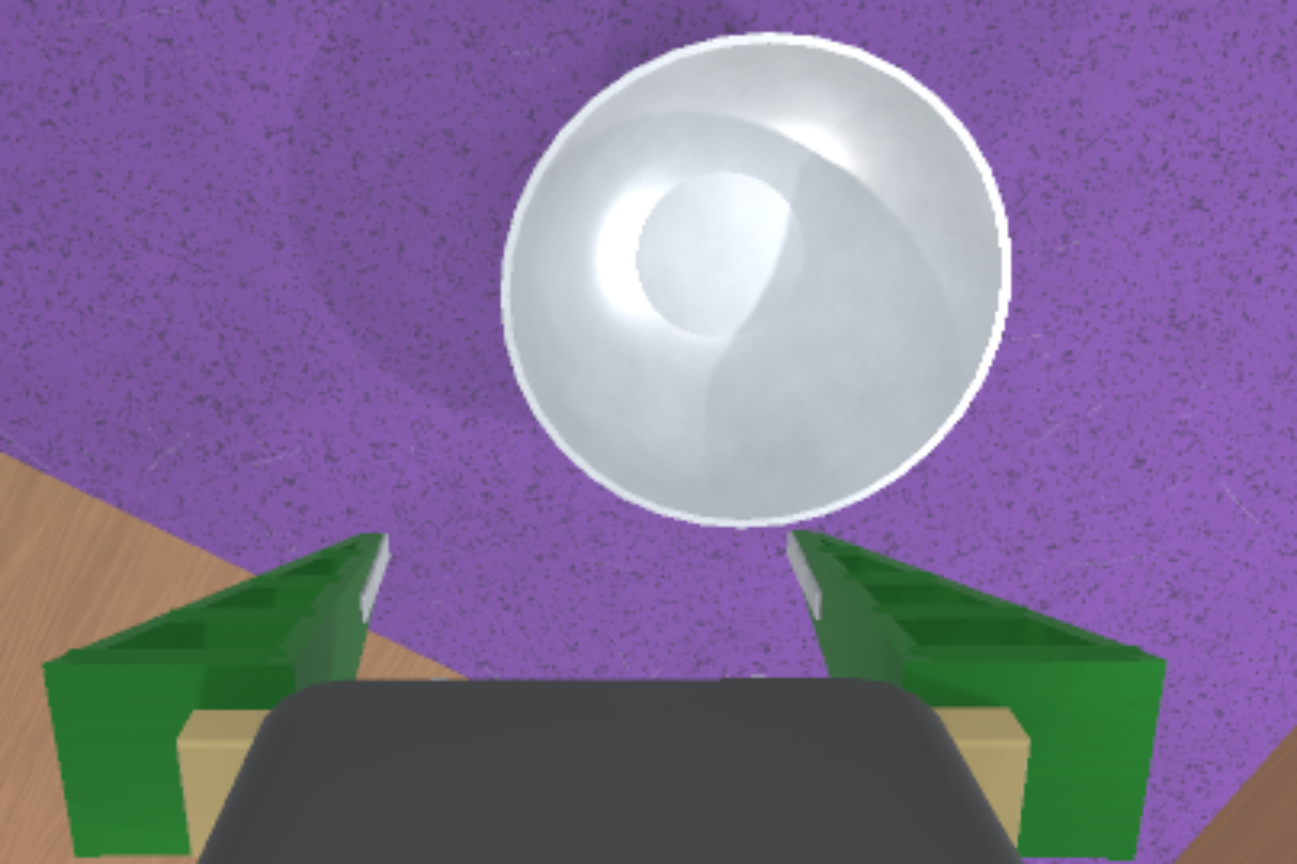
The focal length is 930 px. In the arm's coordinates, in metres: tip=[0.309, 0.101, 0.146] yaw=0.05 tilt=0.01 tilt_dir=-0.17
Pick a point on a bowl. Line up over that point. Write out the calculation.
Bowl: pixel (756, 281)
Going straight down, the gripper lands at: (567, 272)
Offset right in the picture ~ 0.077 m
Offset up in the picture ~ -0.009 m
Picture right, in the arm's axes = (cos(yaw), sin(yaw)) = (cos(0.05), sin(0.05)) = (0.999, 0.050)
Picture up, in the arm's axes = (-sin(yaw), cos(yaw)) = (-0.050, 0.999)
Move = offset right * picture right + offset up * picture up = 0.077 * (0.999, 0.050) + (-0.009) * (-0.050, 0.999) = (0.077, -0.005) m
Target = tip + move = (0.309, 0.101) + (0.077, -0.005) = (0.386, 0.096) m
Length of the move = sqrt(0.077**2 + (-0.005)**2) = 0.077 m
Already lined up (within 0.02 m)? 0.077 >= 0.02, so no
